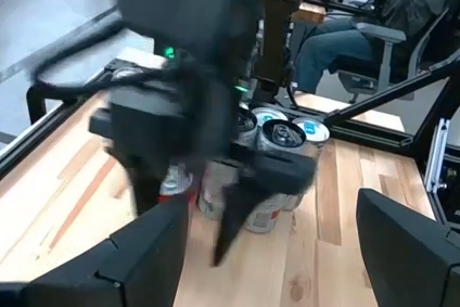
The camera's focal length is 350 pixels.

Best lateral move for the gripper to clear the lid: left.
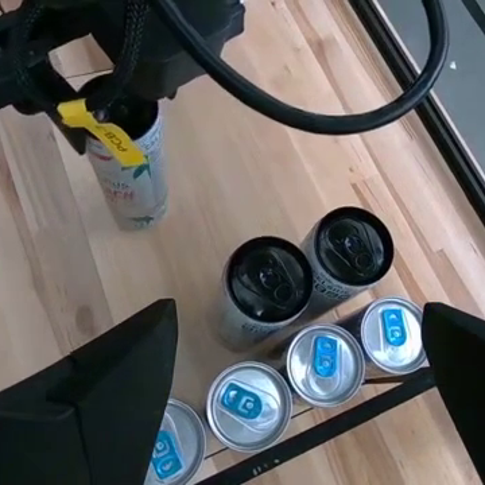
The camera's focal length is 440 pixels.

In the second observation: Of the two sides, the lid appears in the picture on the right.
